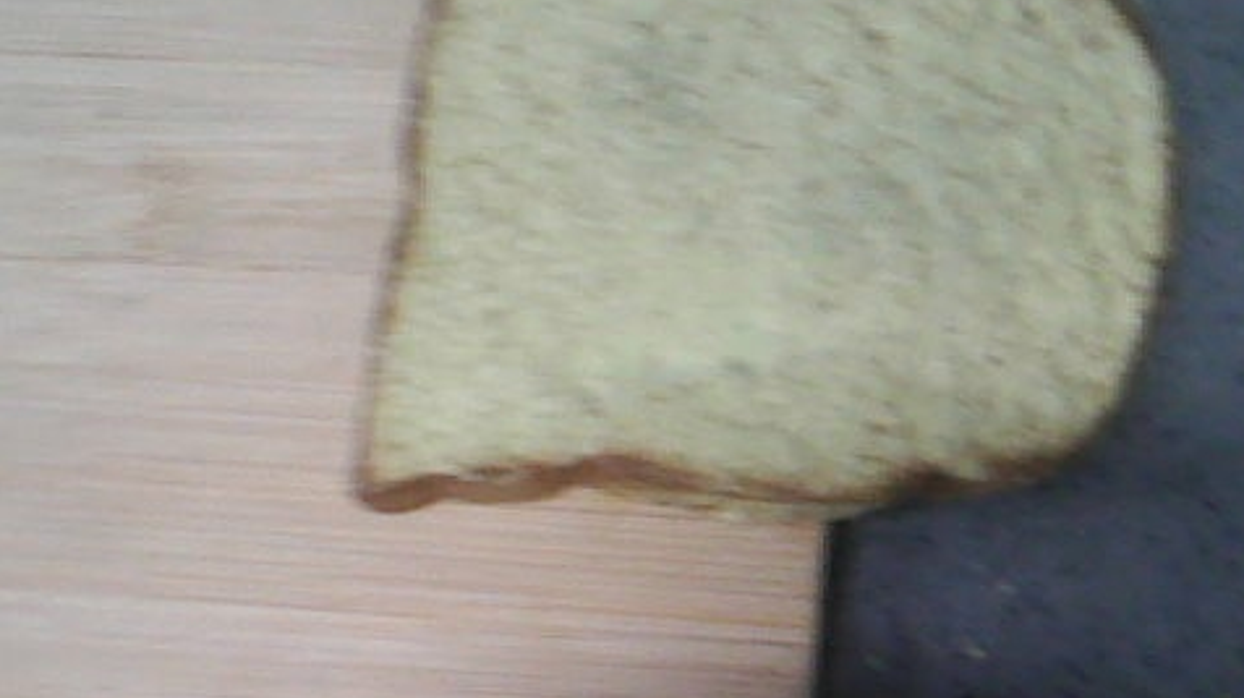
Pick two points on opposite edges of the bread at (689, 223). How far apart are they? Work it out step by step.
Real size ~ 14.0 cm
Edges: (408, 215), (1168, 237)
Apparent size = sqrt((1168 - 408)**2 + (237 - 215)**2) = 760 px
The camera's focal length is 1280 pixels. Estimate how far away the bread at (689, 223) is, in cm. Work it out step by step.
Distance = focal length * real size / apparent size = 1280 * 14.0 / 760 = 23.6 cm
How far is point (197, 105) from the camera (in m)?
0.277
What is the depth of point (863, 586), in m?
0.261
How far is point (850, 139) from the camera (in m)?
0.240
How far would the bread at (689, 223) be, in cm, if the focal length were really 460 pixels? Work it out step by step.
Distance = focal length * real size / apparent size = 460 * 14.0 / 760 = 8.5 cm
